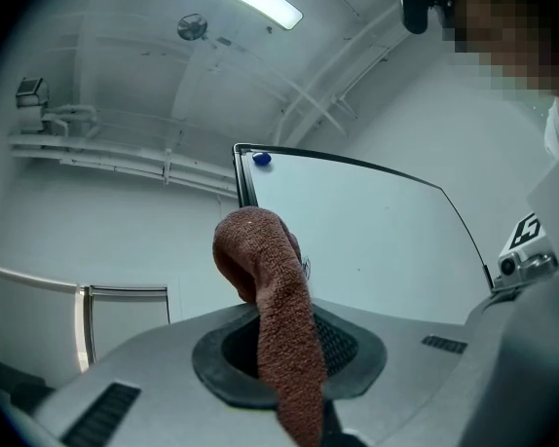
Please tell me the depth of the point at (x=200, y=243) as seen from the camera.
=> Along the camera's viewing axis, the point at (x=200, y=243) is 141.6 centimetres out.
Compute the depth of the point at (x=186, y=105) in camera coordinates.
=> The distance from the camera to the point at (x=186, y=105) is 128.2 centimetres.
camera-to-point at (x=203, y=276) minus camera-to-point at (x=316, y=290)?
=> Relative to the point at (x=316, y=290), the point at (x=203, y=276) is further back by 114.6 centimetres.
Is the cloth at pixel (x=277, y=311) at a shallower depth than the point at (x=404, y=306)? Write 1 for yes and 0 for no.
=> 1
